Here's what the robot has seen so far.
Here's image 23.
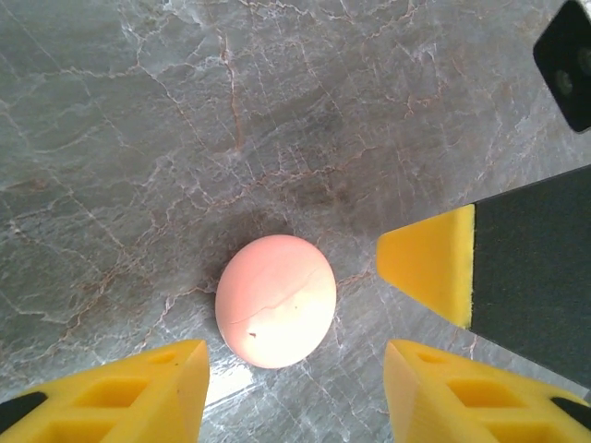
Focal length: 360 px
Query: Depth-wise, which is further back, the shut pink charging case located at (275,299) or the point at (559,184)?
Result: The shut pink charging case located at (275,299), I'd say.
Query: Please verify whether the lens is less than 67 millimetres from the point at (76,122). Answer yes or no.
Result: No.
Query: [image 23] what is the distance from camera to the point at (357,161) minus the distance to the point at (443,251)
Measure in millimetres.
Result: The point at (357,161) is 70 millimetres farther back.
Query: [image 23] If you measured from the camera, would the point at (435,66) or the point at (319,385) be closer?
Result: The point at (319,385) is closer.
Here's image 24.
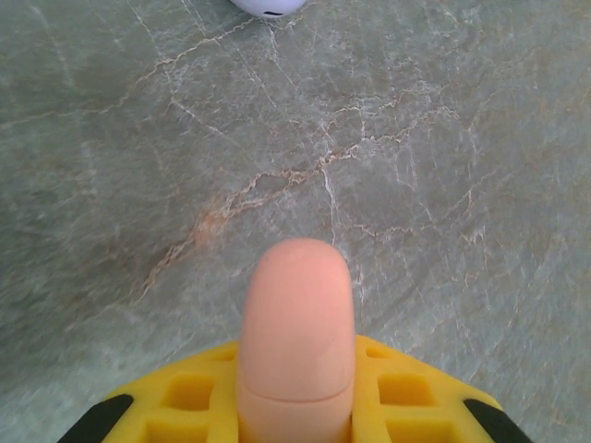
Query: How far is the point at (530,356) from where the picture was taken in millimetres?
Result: 320 millimetres or so.
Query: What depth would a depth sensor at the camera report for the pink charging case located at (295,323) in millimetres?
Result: Close to 58 millimetres.
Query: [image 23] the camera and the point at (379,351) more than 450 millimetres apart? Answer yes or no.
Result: No.
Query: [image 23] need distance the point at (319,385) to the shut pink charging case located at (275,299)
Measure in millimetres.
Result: ~68 millimetres
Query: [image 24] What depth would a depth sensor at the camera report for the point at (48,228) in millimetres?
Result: About 101 millimetres from the camera.
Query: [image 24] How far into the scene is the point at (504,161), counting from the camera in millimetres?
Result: About 290 millimetres.
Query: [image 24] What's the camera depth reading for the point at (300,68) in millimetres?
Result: That's 158 millimetres.
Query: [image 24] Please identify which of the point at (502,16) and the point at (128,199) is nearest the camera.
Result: The point at (128,199) is the nearer one.
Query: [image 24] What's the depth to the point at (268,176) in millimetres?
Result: 147 millimetres, roughly.
